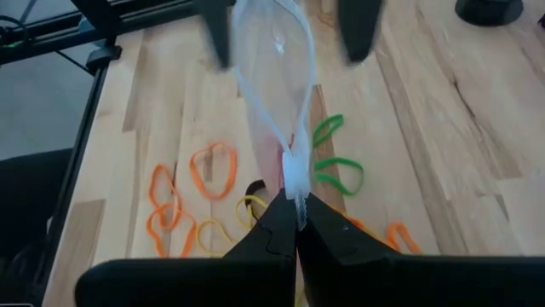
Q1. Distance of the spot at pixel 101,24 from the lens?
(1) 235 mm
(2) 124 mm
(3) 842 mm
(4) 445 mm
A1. 4

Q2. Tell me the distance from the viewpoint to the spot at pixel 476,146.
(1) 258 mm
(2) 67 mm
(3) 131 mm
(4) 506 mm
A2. 1

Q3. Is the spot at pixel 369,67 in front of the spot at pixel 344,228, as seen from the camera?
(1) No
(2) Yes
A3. 1

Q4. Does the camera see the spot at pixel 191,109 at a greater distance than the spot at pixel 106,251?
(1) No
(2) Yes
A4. 2

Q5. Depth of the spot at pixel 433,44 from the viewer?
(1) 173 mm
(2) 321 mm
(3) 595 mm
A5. 2

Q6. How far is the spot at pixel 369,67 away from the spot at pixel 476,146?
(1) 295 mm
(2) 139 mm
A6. 2

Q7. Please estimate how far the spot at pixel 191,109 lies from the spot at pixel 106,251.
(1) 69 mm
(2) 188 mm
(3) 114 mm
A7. 2

